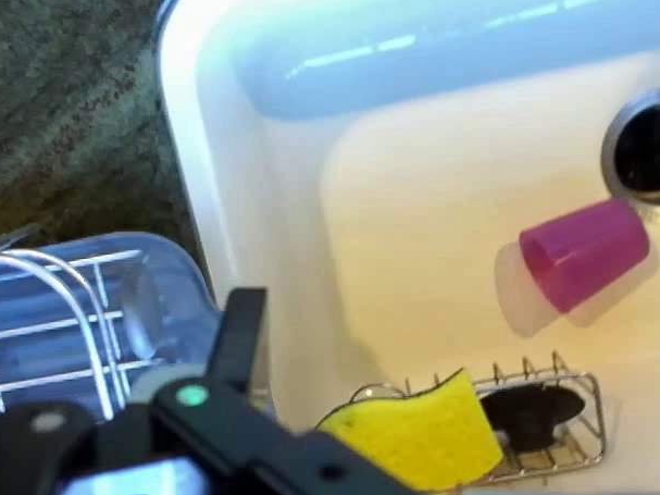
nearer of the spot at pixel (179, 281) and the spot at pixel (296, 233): the spot at pixel (179, 281)
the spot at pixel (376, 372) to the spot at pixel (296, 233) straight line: 6 inches
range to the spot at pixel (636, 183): 27 inches
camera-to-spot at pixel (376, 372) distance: 27 inches
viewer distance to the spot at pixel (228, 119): 21 inches
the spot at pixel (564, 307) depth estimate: 26 inches
